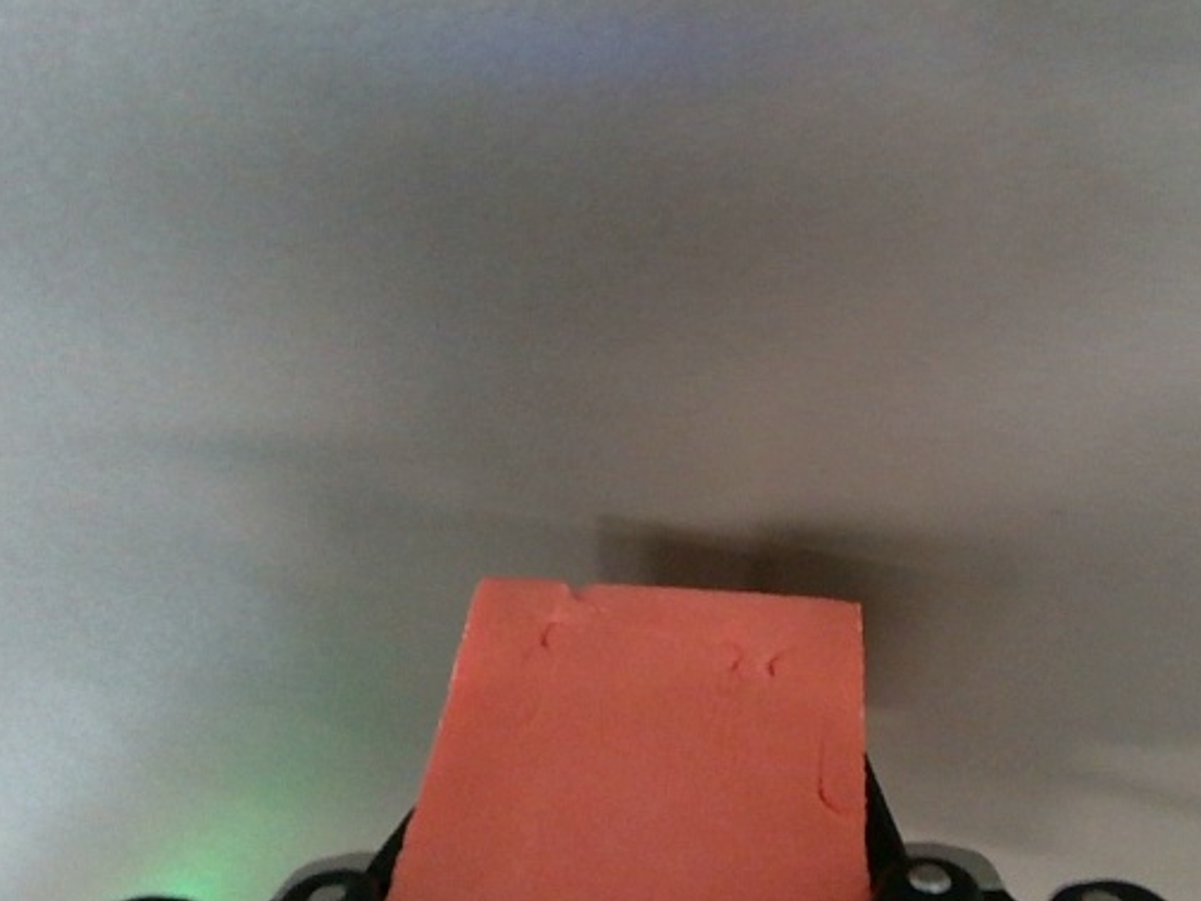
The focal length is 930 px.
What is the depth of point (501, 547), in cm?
17.7
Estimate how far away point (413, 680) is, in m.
0.209
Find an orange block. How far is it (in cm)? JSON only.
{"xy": [642, 806], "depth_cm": 11.7}
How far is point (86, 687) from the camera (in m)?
0.256
